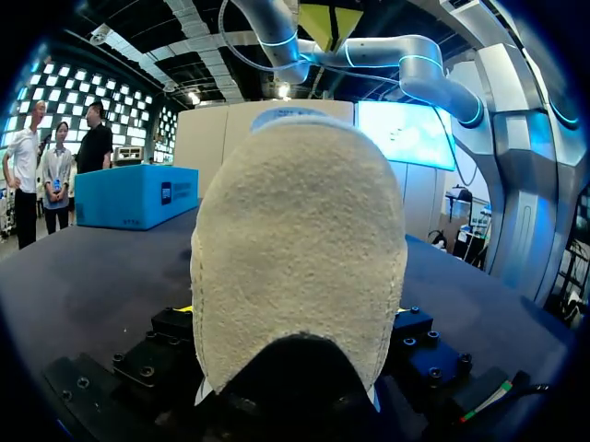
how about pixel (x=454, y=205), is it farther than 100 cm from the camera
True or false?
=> true
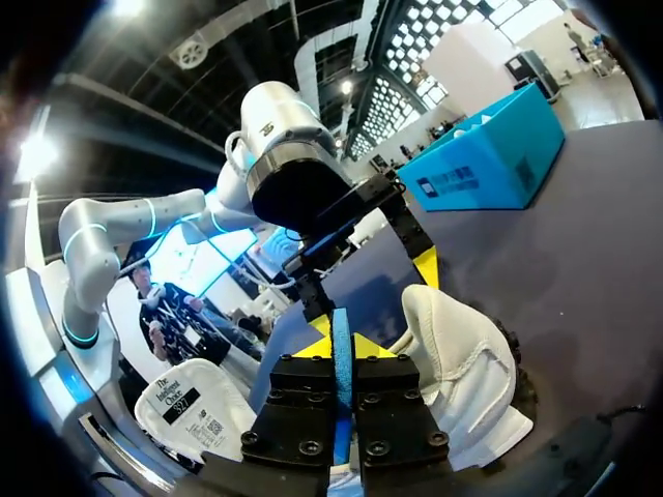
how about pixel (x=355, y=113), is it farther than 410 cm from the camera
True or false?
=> true
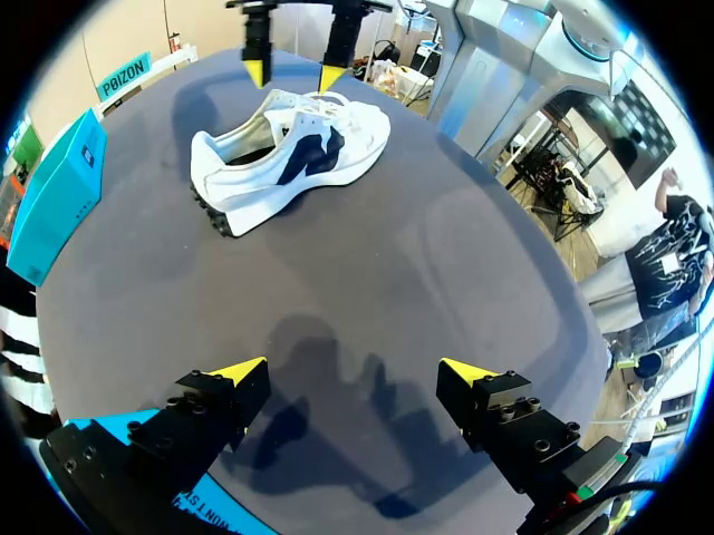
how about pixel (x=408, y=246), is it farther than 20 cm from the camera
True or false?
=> true
